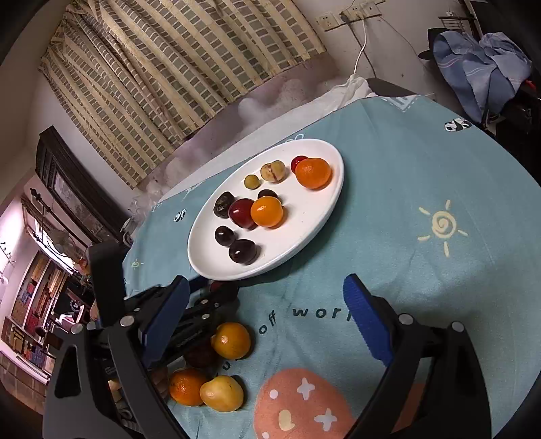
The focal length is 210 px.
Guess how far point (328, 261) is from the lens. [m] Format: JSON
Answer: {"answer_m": 0.189}
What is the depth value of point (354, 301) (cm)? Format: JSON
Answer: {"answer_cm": 9.7}
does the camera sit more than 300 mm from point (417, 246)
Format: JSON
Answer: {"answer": false}
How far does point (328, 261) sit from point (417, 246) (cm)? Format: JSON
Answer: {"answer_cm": 8.5}
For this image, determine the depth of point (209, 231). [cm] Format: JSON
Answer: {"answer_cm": 34.3}
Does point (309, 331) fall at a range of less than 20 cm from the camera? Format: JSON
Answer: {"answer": true}
